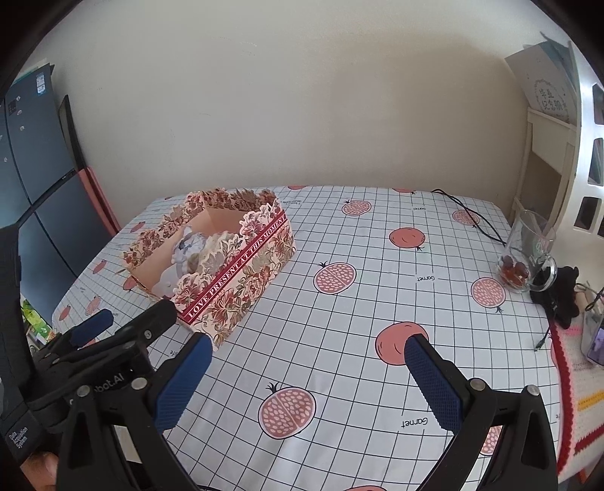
Camera-to-point (261, 376) range? (Unit: centimetres) Leave out the unit.
26.3
Compare the depth of point (323, 365) and the box at (242, 272). Which is farther?
box at (242, 272)
Camera distance of point (385, 353)? (Unit: centimetres) Leave out the unit.
25.9
Work out whether point (369, 309) or point (438, 246) is the more distant one.
point (438, 246)
Depth of point (483, 266) from the viewer? (Unit: centimetres) Leave out the unit.
32.3
camera to point (164, 220) distance pls
(Unit: centimetres) Leave out the unit.
38.8
What is the Euclidean distance between the box at (242, 272) and point (385, 353)? (Unit: centimetres) Leave out the unit.
21.7
